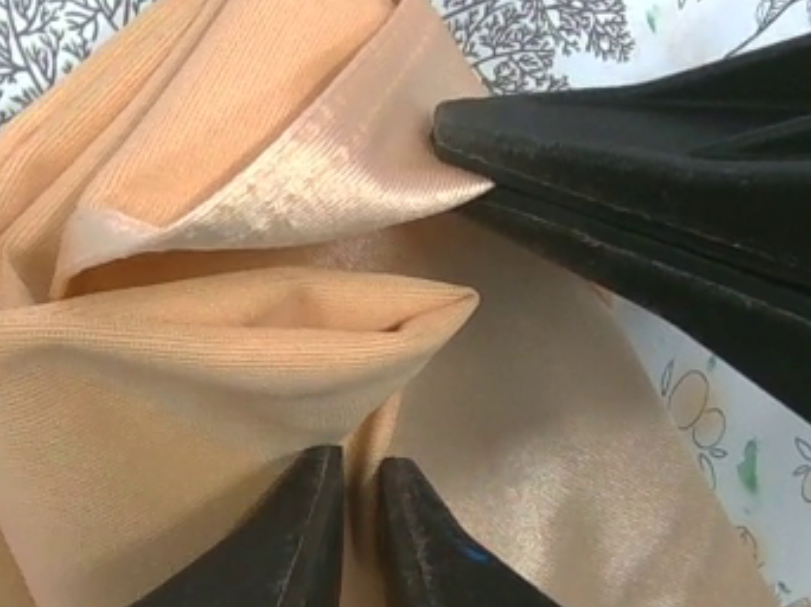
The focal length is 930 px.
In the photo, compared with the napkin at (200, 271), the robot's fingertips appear lower.
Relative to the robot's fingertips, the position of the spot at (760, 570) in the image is lower.
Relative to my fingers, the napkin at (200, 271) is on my left.
